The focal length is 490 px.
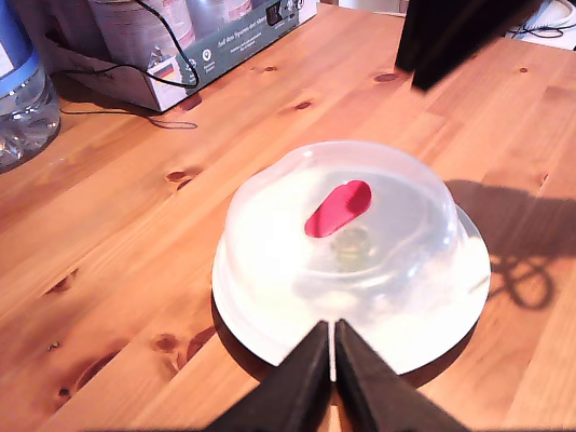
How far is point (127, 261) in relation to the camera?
0.411 metres

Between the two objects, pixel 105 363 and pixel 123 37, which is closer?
pixel 105 363

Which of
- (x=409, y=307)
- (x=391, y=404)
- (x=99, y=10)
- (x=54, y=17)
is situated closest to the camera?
(x=391, y=404)

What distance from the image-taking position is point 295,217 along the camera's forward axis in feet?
1.112

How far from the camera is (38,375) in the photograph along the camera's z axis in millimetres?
342

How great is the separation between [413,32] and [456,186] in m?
0.210

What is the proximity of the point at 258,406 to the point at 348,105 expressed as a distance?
495 millimetres

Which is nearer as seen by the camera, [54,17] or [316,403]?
[316,403]

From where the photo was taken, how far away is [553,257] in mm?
359

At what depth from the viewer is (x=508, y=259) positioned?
363mm

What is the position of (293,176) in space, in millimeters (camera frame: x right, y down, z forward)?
(4, -29, 363)

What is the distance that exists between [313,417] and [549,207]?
370 mm

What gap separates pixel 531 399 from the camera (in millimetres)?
284

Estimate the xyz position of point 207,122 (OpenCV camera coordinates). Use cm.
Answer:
(-8.9, -10.4, 55.5)

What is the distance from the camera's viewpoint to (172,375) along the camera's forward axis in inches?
12.95

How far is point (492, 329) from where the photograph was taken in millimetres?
322

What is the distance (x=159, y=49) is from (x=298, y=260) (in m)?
0.340

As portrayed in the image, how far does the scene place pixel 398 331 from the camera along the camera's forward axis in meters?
0.311

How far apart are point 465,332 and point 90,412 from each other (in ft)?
0.801

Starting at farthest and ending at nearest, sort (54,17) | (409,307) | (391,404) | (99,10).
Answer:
1. (54,17)
2. (99,10)
3. (409,307)
4. (391,404)

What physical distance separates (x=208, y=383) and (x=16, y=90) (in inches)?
14.22

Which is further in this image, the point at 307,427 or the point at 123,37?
the point at 123,37

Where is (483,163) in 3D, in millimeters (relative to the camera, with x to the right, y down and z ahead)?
(183, -49, 448)
